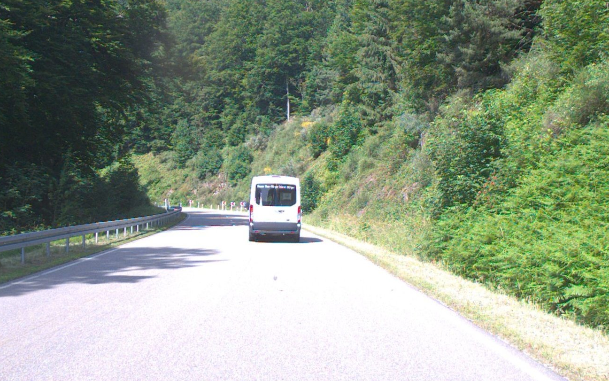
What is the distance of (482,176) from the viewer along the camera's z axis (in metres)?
22.8

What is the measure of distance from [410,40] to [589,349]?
160 feet

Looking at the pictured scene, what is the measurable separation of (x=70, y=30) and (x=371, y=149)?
98.1 feet

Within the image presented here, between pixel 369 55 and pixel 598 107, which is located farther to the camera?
pixel 369 55

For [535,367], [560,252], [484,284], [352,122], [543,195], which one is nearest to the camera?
[535,367]

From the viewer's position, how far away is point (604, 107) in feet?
66.7

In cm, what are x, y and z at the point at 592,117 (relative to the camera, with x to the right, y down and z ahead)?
(795, -193, 2090)

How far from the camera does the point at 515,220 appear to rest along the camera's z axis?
18744 millimetres

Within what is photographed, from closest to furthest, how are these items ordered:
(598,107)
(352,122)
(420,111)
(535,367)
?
(535,367)
(598,107)
(420,111)
(352,122)

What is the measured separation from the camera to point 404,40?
5741cm

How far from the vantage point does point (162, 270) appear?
1709cm

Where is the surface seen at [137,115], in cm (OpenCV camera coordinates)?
(-1065, -455, 4852)

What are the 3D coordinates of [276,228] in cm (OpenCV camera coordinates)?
(-104, 134, 2827)

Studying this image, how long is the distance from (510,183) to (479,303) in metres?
10.6

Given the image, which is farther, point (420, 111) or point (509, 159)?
point (420, 111)

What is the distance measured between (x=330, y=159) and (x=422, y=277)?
59222 mm

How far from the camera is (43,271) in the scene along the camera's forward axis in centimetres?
1691

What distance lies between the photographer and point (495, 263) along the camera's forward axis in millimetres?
16694

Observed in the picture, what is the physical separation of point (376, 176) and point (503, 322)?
148 ft

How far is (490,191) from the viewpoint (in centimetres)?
2116

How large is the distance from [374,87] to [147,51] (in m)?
26.5

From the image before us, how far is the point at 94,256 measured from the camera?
20882 millimetres

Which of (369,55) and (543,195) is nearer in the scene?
(543,195)
